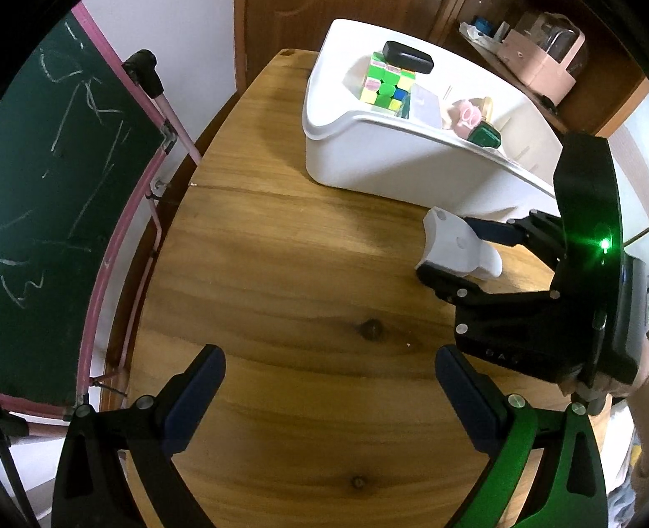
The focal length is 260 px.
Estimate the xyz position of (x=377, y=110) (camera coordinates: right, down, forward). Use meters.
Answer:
(0.062, -0.185, 0.265)

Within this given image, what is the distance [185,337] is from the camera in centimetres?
15.0

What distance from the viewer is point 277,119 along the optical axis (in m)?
0.236

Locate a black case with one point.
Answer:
(407, 57)

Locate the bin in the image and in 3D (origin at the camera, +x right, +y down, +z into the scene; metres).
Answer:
(369, 161), at (0.031, -0.072, 0.170)

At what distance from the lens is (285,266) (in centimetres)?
17.9

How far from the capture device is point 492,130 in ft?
0.786

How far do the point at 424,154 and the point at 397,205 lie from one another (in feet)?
0.213

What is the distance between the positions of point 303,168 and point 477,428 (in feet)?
0.713

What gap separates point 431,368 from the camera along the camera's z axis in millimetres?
166

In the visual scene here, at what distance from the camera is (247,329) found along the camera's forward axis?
0.524 ft

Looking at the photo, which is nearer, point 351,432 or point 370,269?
point 351,432

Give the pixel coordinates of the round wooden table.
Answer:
(285, 266)

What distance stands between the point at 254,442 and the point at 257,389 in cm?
3.8

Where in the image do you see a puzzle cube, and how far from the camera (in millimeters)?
(383, 84), 236 millimeters

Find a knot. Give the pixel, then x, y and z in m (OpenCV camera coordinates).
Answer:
(371, 329), at (0.032, 0.045, 0.171)

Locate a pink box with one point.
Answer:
(545, 61)

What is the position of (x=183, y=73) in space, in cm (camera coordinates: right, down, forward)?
(-50.7, -69.1, 63.4)

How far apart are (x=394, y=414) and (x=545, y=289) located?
22.5 centimetres

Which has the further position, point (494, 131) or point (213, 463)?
point (494, 131)

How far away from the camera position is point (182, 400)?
0.068 metres

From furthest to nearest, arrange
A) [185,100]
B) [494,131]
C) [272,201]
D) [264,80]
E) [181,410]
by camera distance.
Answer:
[185,100] > [264,80] > [494,131] > [272,201] > [181,410]

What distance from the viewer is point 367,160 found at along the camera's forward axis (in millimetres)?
169
